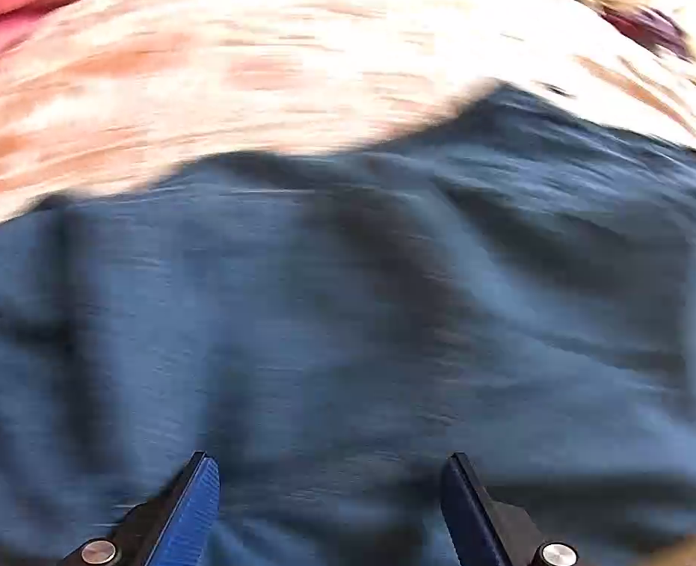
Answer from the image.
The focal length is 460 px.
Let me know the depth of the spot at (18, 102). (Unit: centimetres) Its depth is about 25.3 centimetres.
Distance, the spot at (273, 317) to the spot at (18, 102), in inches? 11.2 inches or so.
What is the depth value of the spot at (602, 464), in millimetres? I'd say 120 millimetres.
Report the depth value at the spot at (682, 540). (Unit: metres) 0.110 metres.
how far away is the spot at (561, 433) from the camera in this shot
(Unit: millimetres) 127 millimetres or so.
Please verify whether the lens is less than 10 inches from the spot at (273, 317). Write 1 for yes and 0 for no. 1
